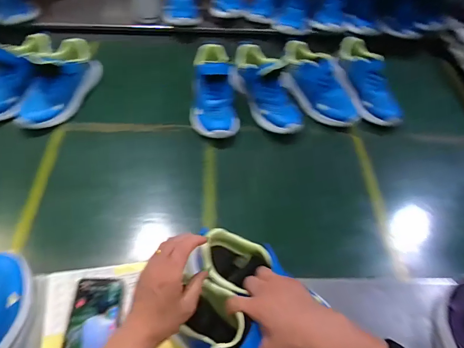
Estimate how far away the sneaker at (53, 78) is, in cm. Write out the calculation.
Opposite edges: (63, 39), (63, 122)
Real span parallel to the image plane: about 19.3 cm
Span in pixels = 122 - 39 = 83 px
Focal length: about 350 px
Depth = focal length * real span / span in pixels = 350 * 19.3 / 83 = 81.4 cm
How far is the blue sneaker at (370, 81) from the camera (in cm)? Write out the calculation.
Opposite edges: (352, 36), (383, 126)
Real span parallel to the image plane: about 22.2 cm
Span in pixels = sqrt((383 - 352)^2 + (126 - 36)^2) = 95 px
Depth = focal length * real span / span in pixels = 350 * 22.2 / 95 = 81.8 cm
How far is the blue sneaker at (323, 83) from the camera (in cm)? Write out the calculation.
Opposite edges: (291, 40), (334, 126)
Real span parallel to the image plane: about 22.5 cm
Span in pixels = sqrt((334 - 291)^2 + (126 - 40)^2) = 96 px
Depth = focal length * real span / span in pixels = 350 * 22.5 / 96 = 82.0 cm
